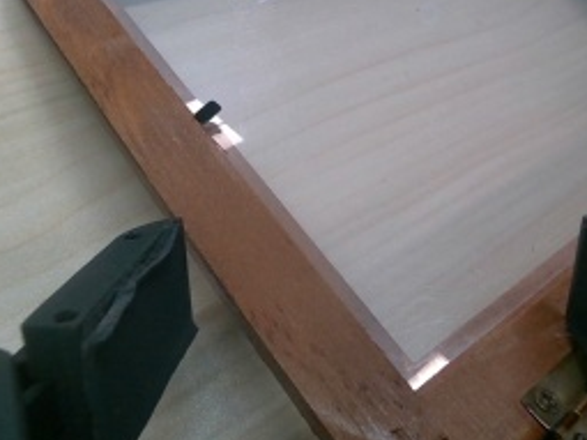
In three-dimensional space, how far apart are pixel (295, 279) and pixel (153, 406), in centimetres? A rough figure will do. 3 cm
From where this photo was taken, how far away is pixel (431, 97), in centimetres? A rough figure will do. 19 cm
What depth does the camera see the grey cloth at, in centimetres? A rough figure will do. I don't see any grey cloth in this image.
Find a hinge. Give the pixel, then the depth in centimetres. (565, 413), 8 cm
